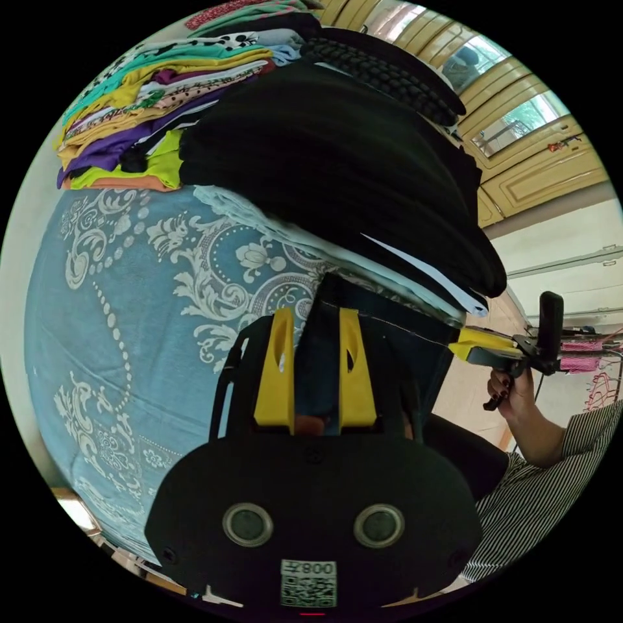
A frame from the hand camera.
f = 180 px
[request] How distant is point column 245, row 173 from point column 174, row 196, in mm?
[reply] around 237 mm
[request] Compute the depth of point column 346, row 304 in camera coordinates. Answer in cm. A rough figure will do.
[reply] around 31 cm
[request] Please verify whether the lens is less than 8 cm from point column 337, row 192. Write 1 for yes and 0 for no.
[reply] 0
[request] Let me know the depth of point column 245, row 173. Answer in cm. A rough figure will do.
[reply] around 15 cm
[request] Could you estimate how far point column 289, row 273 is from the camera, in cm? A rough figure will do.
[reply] around 30 cm
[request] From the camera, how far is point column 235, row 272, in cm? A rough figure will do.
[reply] around 28 cm
